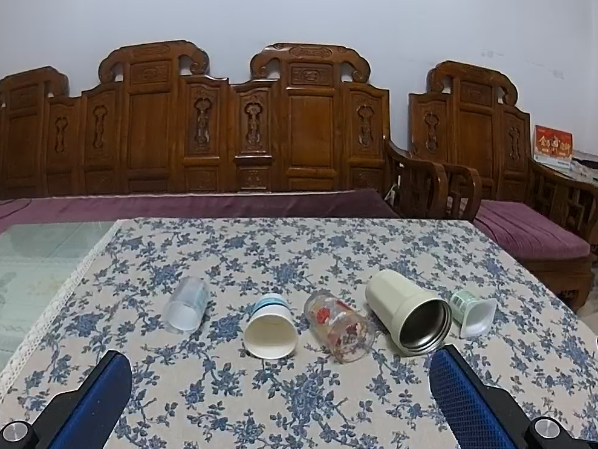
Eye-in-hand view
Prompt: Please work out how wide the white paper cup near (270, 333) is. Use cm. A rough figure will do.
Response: 7

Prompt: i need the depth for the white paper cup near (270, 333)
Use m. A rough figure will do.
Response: 0.48

